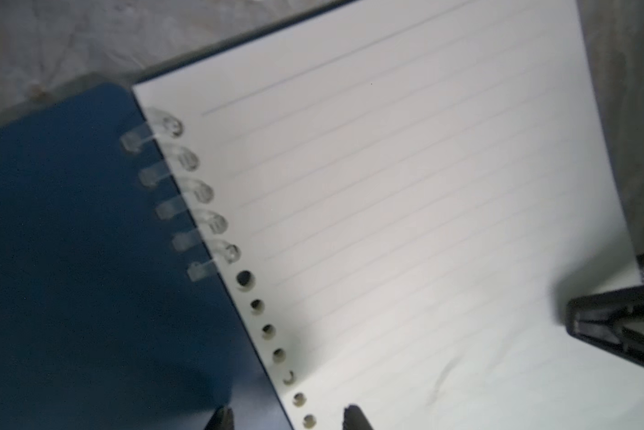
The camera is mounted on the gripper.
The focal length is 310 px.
Q: When handing tools across in bottom-to-top image order, which of the open notebook at (22, 296) or the lined page at (423, 202) passes over last?
A: the lined page
Q: Suppose two copies of the lined page at (423, 202) slid sideways at the same speed in opposite directions. Which way, right or left, is the one that exits the photo last going?
A: left
Q: A person faces the camera. To push the lined page at (423, 202) toward the open notebook at (22, 296), which way should they slide it, their left or right?
A: right
Q: If we cropped this photo down to only its left half, would the open notebook at (22, 296) still be in it?
A: yes
Q: Were the photo printed and hung upside down on a wall, which of the lined page at (423, 202) or the open notebook at (22, 296) would be seen nearer the floor?
A: the lined page
